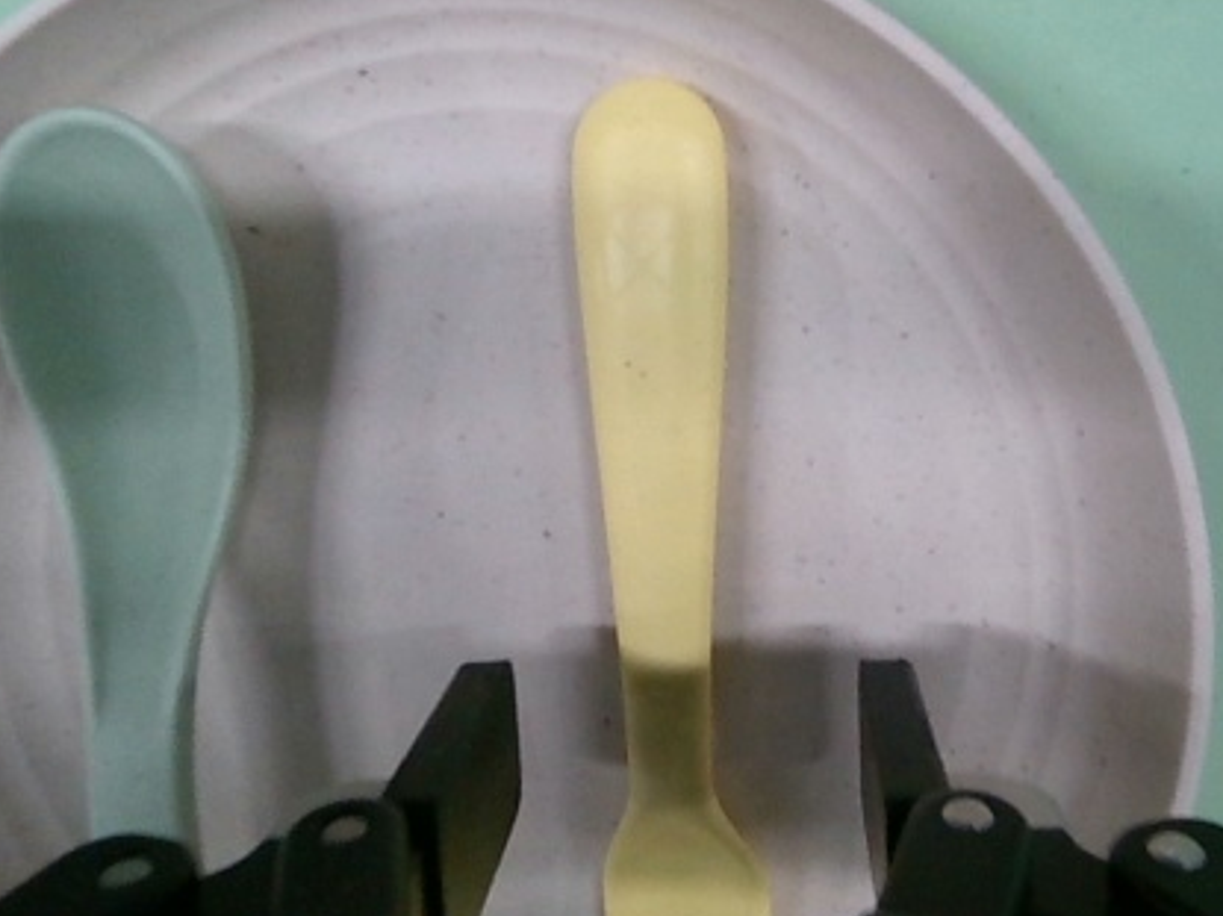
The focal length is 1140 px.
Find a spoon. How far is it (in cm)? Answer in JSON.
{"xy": [110, 266], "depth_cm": 15.9}
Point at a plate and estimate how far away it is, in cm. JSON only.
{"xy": [962, 490], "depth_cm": 16.8}
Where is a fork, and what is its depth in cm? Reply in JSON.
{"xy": [685, 888], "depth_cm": 16.8}
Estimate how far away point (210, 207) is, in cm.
15.6
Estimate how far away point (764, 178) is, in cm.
16.5
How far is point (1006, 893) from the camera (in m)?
0.102
